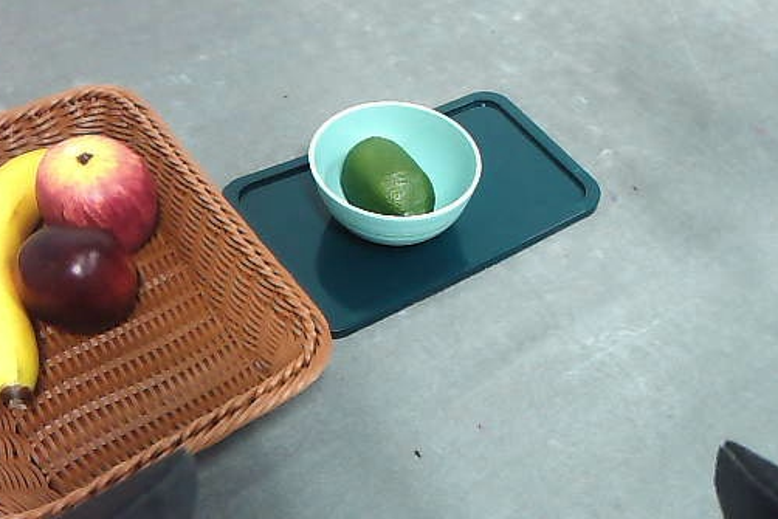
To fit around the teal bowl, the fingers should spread 12cm.
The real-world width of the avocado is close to 7cm.
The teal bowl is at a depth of 52cm.
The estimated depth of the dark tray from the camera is 57cm.
